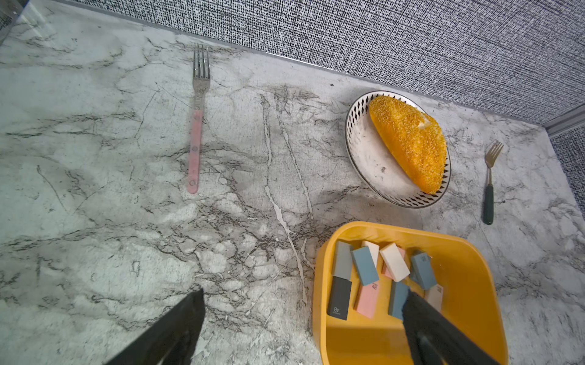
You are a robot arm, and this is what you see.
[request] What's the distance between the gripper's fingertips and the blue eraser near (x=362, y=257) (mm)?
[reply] Roughly 200mm
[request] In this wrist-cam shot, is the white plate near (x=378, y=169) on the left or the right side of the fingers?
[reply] Right
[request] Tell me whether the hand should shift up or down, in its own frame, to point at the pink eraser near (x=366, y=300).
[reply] Down
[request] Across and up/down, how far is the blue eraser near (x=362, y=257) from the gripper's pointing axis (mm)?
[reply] 85mm to the right, then 115mm down
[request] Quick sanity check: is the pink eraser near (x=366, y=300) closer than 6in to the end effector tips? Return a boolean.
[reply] False
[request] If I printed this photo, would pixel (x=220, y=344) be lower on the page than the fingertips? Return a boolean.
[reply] True
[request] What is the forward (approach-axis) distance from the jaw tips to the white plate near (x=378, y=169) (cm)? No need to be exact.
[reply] Roughly 26cm
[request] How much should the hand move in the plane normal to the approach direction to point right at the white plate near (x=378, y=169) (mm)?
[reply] 134mm to the right, then 43mm down
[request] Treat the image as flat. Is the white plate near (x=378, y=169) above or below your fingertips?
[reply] Above
